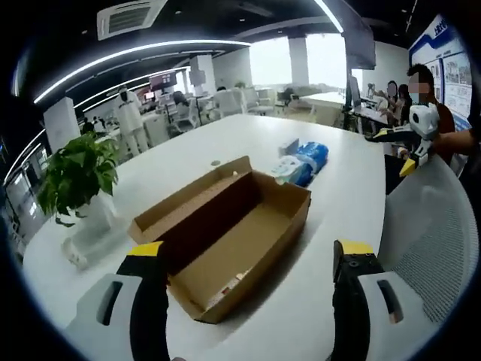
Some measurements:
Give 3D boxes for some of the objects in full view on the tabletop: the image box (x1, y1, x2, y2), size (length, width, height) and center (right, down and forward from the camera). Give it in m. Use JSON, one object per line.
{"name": "open cardboard box", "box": [129, 156, 310, 323], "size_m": [0.316, 0.314, 0.091], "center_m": [-0.064, 0.085, 0.320]}

